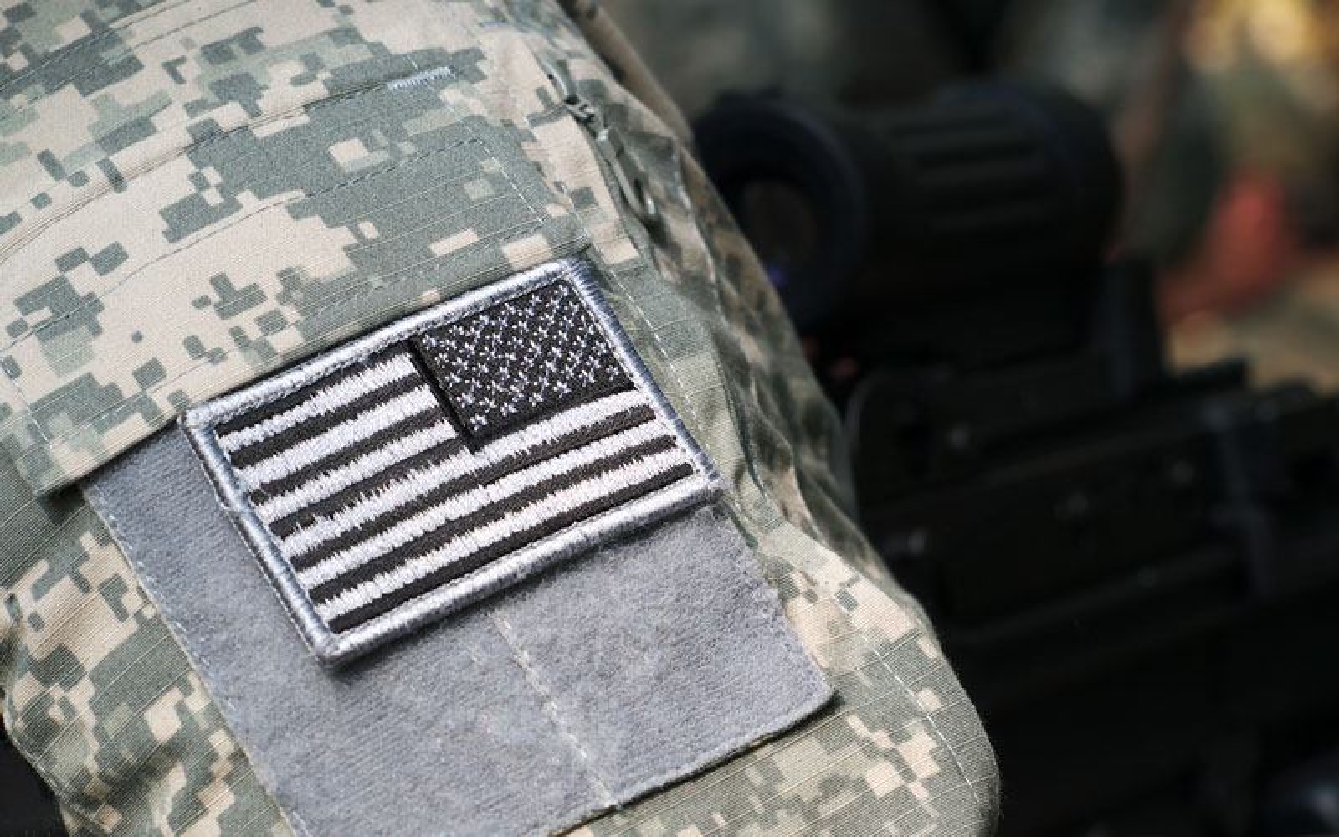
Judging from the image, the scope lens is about 34 mm long.
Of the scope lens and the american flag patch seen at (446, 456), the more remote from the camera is the scope lens.
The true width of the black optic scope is 63 mm.
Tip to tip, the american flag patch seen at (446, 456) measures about 79 mm.
